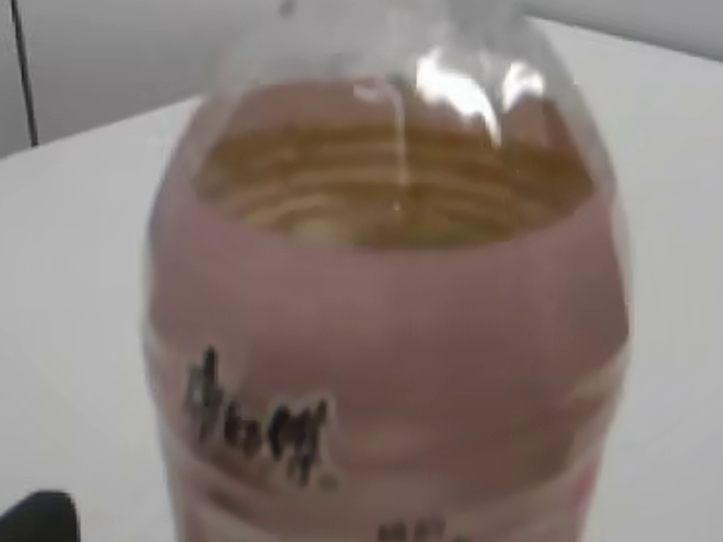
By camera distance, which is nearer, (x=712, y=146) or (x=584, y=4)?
(x=712, y=146)

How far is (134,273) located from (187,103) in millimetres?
205

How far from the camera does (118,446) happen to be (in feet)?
1.045

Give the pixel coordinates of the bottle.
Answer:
(388, 401)

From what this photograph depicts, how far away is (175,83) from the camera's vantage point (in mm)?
661

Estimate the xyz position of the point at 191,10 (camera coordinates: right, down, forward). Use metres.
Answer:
(-0.113, -0.174, 0.649)

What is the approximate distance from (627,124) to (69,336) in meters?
0.358

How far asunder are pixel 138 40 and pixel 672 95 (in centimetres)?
34.7

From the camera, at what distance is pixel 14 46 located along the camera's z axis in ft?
1.869

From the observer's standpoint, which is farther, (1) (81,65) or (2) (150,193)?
(1) (81,65)

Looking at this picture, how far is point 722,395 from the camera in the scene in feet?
1.144

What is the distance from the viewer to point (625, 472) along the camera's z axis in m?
0.312

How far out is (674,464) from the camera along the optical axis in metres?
0.316

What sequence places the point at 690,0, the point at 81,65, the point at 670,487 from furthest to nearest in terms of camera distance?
the point at 690,0
the point at 81,65
the point at 670,487

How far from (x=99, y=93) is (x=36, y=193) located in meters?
0.157

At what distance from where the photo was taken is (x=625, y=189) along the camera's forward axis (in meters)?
0.499

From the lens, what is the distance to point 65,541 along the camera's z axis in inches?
4.09

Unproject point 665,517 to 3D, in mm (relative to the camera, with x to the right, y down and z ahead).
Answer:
(93, 76, 295)
